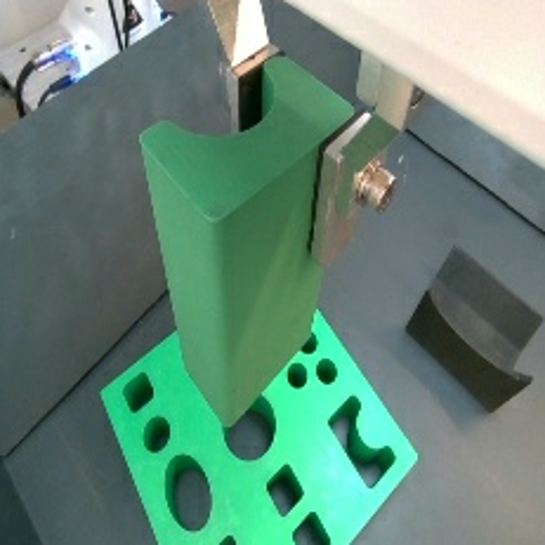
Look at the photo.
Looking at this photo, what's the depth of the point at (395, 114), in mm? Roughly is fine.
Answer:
107 mm
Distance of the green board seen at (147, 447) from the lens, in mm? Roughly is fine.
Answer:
364 mm
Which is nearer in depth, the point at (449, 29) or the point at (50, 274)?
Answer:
the point at (449, 29)
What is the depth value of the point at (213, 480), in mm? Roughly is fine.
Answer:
343 mm
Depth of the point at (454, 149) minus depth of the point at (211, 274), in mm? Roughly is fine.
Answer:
471 mm
